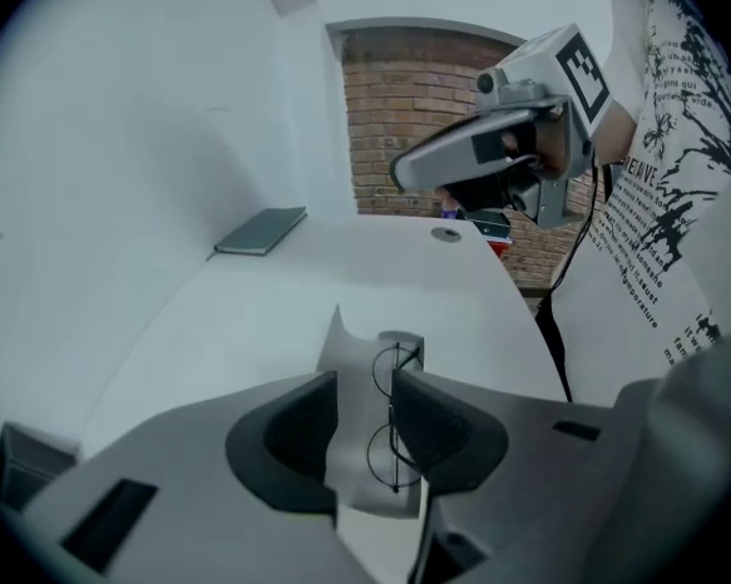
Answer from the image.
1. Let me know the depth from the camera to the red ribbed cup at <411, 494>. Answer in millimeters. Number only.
red ribbed cup not visible
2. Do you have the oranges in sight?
no
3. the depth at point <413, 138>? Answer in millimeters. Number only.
731
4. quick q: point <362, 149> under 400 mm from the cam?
no
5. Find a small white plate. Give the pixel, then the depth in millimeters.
not found
